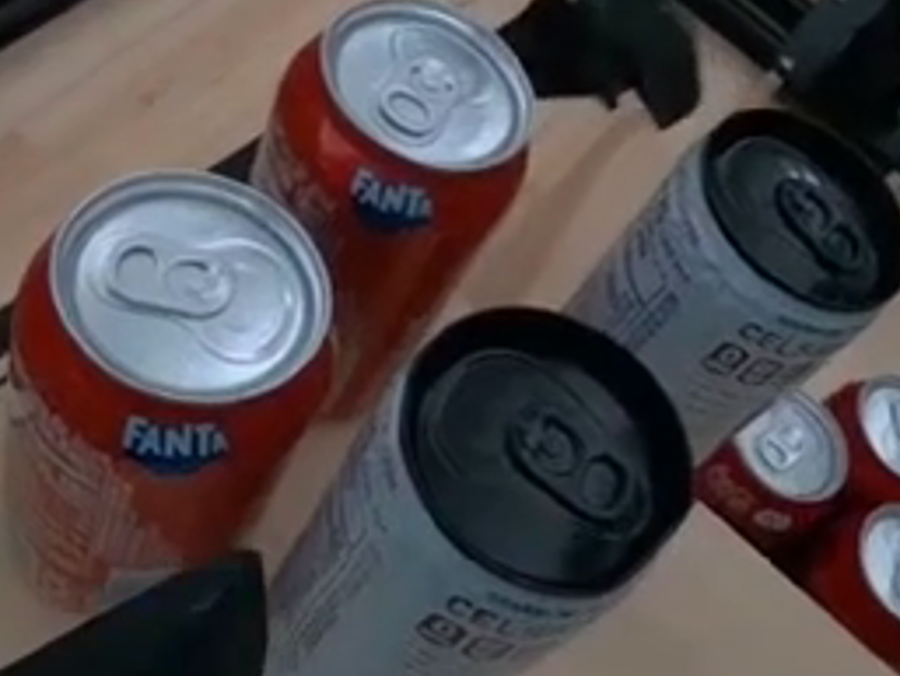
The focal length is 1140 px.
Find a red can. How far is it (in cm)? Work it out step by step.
Location: (393, 152)
Opposite edges: (270, 122), (469, 260)
Apparent size = sqrt((469 - 270)^2 + (260 - 122)^2) = 242 px
True size ≈ 5.8 cm
Distance = focal length * true size / apparent size = 1140 * 5.8 / 242 = 27.3 cm
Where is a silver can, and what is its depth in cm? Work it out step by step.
Location: (744, 281)
Opposite edges: (668, 179), (825, 357)
Apparent size = sqrt((825 - 668)^2 + (357 - 179)^2) = 237 px
True size ≈ 5.2 cm
Distance = focal length * true size / apparent size = 1140 * 5.2 / 237 = 25.0 cm
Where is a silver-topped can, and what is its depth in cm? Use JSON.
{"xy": [775, 474], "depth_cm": 45.1}
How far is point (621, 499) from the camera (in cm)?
19.5
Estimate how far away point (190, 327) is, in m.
0.215
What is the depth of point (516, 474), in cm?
19.0
